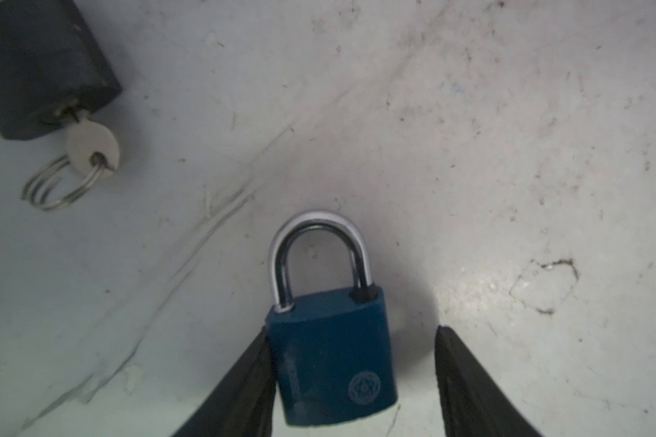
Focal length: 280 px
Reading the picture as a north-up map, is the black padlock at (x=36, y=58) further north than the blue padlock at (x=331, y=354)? yes
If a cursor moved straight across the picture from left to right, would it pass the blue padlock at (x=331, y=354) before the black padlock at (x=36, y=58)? no
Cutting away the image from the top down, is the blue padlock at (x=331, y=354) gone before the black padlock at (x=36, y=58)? no
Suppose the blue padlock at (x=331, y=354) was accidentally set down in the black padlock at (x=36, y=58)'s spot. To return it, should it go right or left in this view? right
